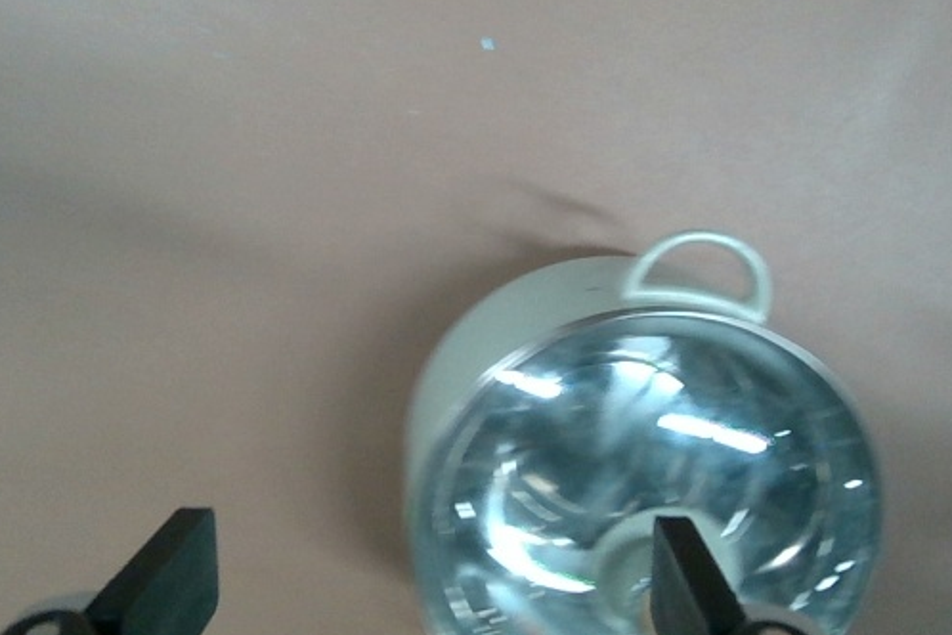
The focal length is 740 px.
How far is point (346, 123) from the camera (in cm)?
45.1
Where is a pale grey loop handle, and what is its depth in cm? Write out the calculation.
Pixel: (750, 308)
Endpoints: (635, 261), (771, 282)
Span in pixels = √((771 − 635)² + (282 − 261)²) = 138 px
Real span ≈ 7.1 cm
Distance from the camera = focal length × real span / span in pixels = 740 × 7.1 / 138 = 38.1 cm
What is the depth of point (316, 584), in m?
0.509
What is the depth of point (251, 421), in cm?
48.4
